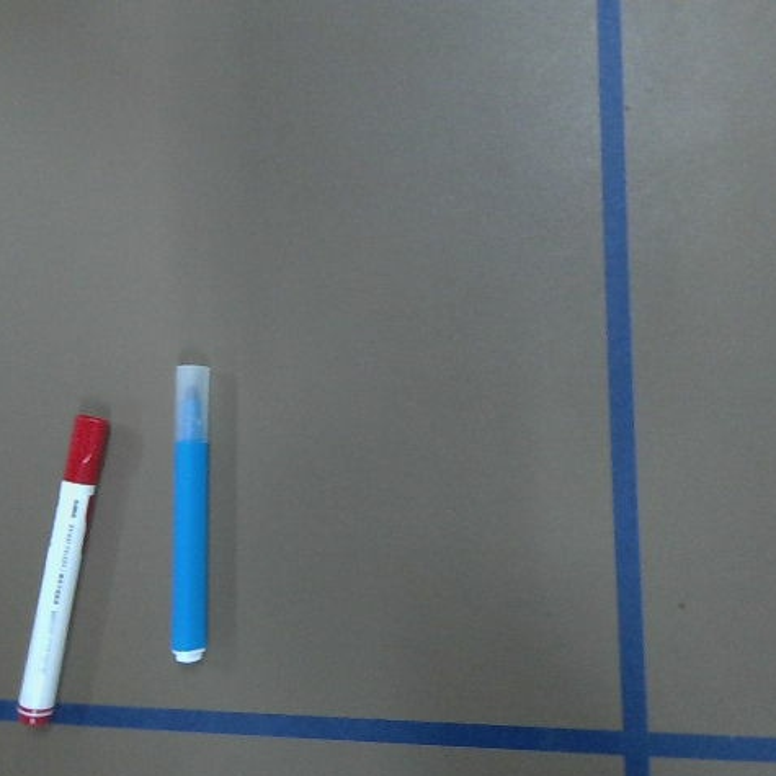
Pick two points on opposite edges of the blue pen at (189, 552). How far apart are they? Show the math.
Actual size ~ 13.3 cm
Opposite edges: (189, 662), (191, 365)
Size in the image = sqrt((191 - 189)**2 + (662 - 365)**2) = 297 px
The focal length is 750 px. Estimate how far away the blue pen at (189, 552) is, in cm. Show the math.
Distance = focal length * actual size / size in the image = 750 * 13.3 / 297 = 33.6 cm
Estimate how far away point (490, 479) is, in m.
0.329
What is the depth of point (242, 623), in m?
0.343
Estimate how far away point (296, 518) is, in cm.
34.3
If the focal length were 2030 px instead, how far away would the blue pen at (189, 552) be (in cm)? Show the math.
Distance = focal length * actual size / size in the image = 2030 * 13.3 / 297 = 90.9 cm
